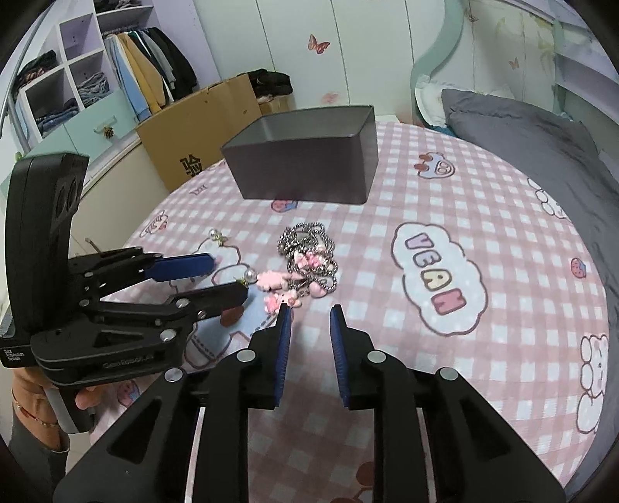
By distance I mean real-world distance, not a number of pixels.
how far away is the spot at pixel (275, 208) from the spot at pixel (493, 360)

Somewhere around 0.222 meters.

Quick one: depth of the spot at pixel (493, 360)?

The depth is 0.096 meters.

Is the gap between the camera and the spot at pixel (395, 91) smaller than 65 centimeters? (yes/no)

No.

